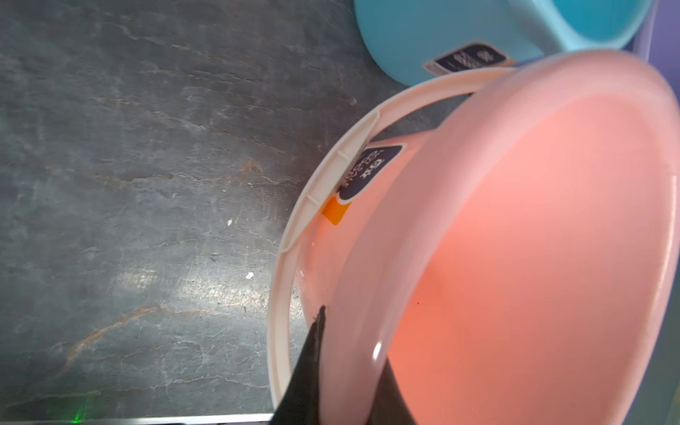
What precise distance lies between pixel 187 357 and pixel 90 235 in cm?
14.1

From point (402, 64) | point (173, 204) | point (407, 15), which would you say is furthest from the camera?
point (402, 64)

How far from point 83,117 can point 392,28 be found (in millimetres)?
277

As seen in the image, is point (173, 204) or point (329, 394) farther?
point (173, 204)

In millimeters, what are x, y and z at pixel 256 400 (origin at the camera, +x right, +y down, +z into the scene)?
(-102, 216, 282)

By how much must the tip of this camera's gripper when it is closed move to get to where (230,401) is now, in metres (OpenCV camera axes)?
(-0.128, 0.157, 0.175)

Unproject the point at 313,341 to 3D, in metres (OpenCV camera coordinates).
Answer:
(-0.009, 0.041, 0.077)

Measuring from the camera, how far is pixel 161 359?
0.24m

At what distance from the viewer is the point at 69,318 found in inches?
8.08

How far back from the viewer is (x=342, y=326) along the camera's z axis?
0.07m

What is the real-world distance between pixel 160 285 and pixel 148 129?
137mm

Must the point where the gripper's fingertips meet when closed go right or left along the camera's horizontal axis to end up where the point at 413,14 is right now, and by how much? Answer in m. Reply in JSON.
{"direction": "right", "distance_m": 0.059}

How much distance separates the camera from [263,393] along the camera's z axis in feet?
0.93

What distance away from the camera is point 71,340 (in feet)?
0.68

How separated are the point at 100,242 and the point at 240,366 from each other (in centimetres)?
18.1

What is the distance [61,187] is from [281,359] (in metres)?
0.22

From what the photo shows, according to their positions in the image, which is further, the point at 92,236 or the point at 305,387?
the point at 92,236

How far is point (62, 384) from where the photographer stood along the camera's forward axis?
0.21 metres

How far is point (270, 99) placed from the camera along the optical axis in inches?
9.72

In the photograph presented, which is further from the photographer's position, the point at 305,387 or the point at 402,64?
the point at 402,64

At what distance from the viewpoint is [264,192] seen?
25.7 centimetres

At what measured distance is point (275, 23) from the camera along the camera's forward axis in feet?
0.79

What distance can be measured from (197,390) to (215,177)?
0.706ft

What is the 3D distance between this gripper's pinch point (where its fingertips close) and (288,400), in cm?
3.8

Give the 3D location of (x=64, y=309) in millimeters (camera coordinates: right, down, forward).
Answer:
(-239, 82, 203)

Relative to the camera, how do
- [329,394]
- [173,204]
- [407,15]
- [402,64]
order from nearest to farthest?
[329,394] → [407,15] → [173,204] → [402,64]

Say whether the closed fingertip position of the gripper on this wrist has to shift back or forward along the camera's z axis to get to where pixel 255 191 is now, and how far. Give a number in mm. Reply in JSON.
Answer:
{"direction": "forward", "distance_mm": 158}
